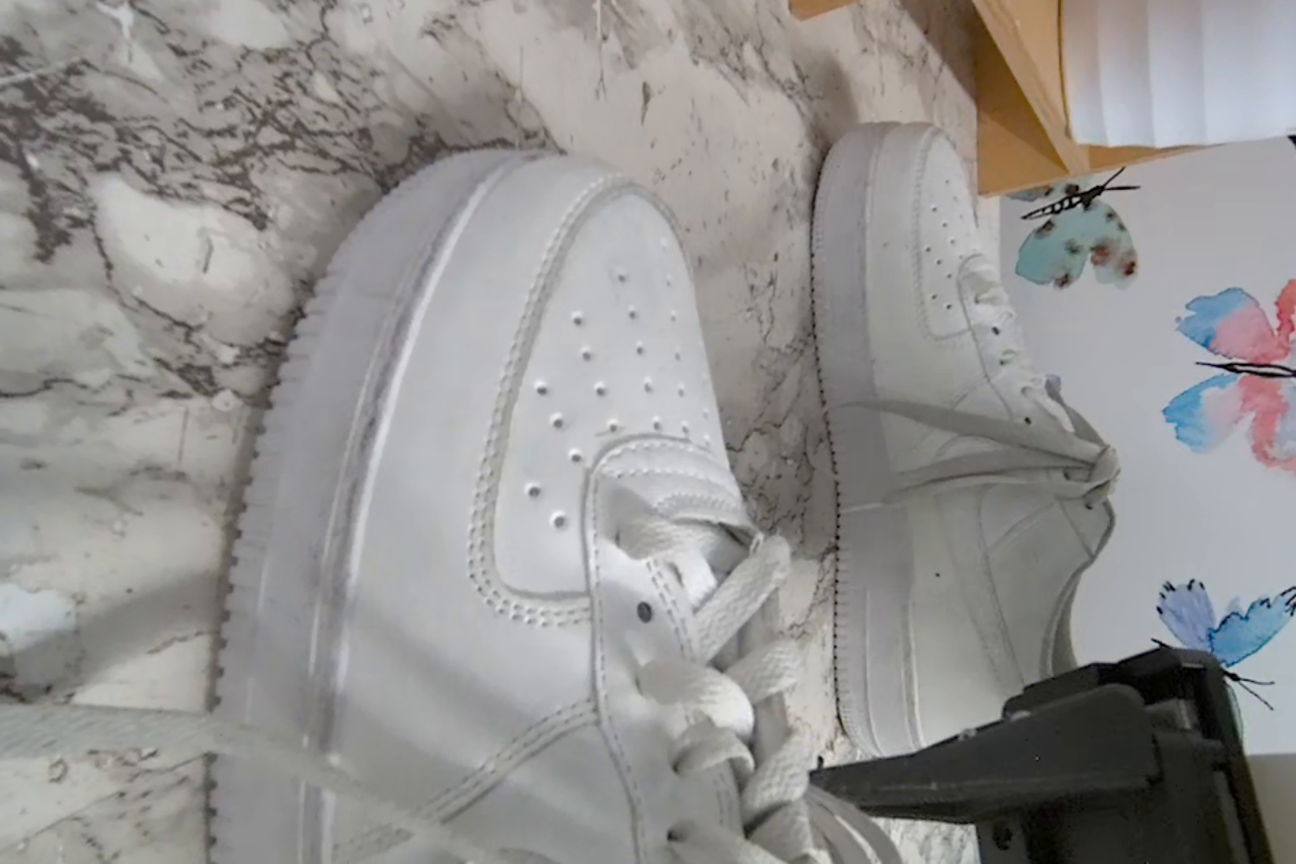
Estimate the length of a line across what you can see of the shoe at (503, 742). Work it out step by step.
Physical size ≈ 10.1 cm
Opposite edges: (228, 720), (811, 767)
Size in pixels = √((811 - 228)² + (767 - 720)²) = 585 px
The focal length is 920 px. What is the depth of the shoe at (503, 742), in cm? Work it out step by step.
Distance from the camera = focal length × physical size / size in pixels = 920 × 10.1 / 585 = 15.9 cm
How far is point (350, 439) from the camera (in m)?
0.166
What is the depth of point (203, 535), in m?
0.171
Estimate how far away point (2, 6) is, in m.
0.144
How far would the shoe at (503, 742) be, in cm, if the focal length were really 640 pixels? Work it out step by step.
Distance from the camera = focal length × physical size / size in pixels = 640 × 10.1 / 585 = 11.0 cm
